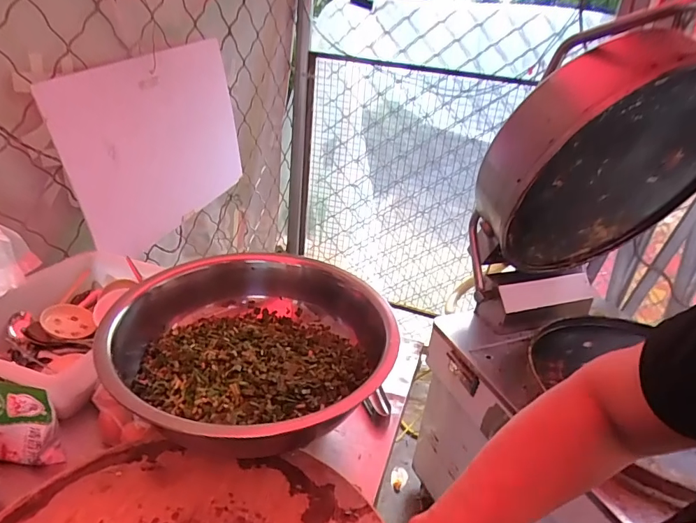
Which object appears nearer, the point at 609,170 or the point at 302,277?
the point at 302,277

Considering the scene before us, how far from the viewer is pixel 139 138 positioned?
1202mm

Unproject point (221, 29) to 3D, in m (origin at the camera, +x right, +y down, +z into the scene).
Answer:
(-0.377, -0.693, 1.348)

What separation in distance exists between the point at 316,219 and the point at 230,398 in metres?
1.424

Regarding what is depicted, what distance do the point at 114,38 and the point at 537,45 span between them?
3.581 ft

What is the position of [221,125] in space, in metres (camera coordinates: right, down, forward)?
(-0.398, -0.429, 1.421)

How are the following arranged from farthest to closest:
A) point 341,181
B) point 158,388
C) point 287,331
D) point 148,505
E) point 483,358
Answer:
1. point 341,181
2. point 483,358
3. point 287,331
4. point 158,388
5. point 148,505

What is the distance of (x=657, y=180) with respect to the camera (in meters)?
1.042

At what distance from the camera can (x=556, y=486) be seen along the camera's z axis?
1.208ft

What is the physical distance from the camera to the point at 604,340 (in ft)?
3.913

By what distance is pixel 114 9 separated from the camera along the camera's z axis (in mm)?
984

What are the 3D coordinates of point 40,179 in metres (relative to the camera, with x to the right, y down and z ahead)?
(-0.635, -0.170, 0.931)

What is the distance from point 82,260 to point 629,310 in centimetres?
165.6

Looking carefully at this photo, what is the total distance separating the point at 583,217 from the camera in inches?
43.14

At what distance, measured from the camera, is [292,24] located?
1668 mm

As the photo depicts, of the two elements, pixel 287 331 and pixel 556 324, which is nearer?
pixel 287 331

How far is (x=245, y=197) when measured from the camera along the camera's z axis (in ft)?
5.358

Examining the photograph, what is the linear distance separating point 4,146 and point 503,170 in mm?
1004

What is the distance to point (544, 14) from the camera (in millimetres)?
1221

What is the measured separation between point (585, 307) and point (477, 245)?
37.8 cm

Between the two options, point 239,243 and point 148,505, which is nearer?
point 148,505

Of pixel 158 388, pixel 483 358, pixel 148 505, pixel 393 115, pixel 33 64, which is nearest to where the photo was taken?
pixel 148 505

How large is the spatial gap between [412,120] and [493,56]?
0.399 metres
